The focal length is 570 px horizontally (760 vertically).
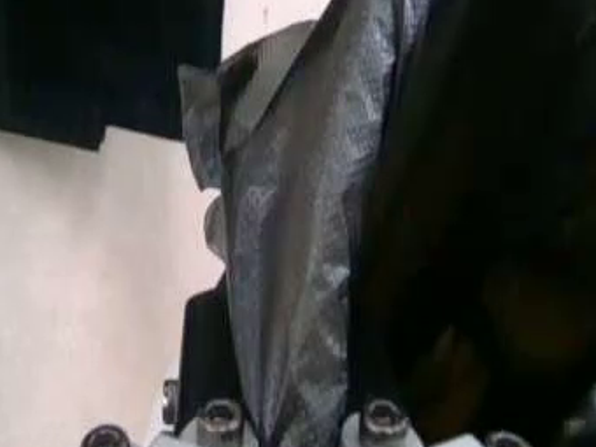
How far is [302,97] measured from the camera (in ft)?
0.34

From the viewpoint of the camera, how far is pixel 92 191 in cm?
40.5

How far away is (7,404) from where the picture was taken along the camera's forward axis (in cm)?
39.8

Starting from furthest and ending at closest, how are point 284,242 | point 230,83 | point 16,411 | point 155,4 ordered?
point 16,411, point 155,4, point 230,83, point 284,242

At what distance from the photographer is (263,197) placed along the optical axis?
4.07 inches

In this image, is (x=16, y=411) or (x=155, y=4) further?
(x=16, y=411)

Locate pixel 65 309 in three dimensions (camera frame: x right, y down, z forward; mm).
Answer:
(-177, 49, 412)

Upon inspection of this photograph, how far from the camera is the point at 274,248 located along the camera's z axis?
3.90 inches

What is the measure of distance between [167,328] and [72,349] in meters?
0.08

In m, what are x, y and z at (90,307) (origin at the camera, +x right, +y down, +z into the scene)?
(-0.163, 0.049, 0.425)

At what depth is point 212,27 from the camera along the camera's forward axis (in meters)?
0.33

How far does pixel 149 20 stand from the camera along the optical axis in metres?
0.33

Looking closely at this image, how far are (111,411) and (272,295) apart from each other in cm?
41.0

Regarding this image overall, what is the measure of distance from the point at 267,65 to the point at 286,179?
0.02 m

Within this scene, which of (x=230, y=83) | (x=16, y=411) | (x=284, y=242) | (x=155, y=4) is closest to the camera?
(x=284, y=242)

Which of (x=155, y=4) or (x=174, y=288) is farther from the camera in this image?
(x=174, y=288)

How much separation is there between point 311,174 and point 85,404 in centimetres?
40.5

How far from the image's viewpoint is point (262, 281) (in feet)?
0.33

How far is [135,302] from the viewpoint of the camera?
0.45 metres

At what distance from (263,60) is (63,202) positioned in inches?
12.59

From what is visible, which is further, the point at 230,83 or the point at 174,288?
the point at 174,288

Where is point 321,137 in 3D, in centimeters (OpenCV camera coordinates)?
(0.4, -1.1, 9.9)
